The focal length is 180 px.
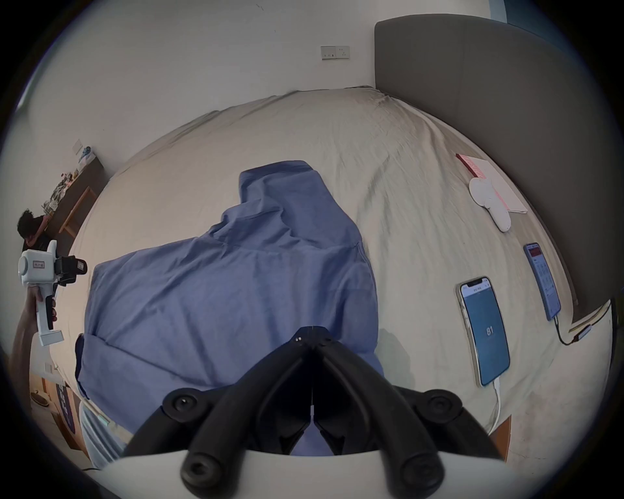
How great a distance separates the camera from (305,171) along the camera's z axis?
0.329m

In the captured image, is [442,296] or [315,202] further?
[315,202]

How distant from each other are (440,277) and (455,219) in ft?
0.406

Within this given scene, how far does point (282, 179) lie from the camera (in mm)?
317

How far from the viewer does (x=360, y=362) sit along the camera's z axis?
6.8 centimetres

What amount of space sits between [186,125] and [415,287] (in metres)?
1.350

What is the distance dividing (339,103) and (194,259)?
31.28 inches

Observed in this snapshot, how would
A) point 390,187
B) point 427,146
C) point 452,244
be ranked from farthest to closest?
point 427,146
point 390,187
point 452,244

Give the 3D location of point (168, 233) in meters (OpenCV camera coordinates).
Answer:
(-0.283, -0.032, 0.292)

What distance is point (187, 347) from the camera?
0.586ft

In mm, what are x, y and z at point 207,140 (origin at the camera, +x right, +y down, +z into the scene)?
(-389, -409, 540)

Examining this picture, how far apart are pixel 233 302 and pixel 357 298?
147 millimetres

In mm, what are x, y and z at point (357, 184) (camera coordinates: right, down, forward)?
(80, -115, 306)

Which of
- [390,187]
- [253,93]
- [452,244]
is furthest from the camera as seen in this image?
[253,93]

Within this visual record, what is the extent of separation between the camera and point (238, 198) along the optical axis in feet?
1.035

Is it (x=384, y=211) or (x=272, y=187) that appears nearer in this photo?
(x=384, y=211)

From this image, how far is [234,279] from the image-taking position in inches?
8.76

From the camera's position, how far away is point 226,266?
23.5 cm

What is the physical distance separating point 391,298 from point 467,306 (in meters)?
0.108

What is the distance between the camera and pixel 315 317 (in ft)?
0.603

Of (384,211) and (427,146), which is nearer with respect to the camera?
(384,211)

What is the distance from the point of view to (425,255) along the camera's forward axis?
22.4 centimetres

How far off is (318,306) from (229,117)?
95.2cm
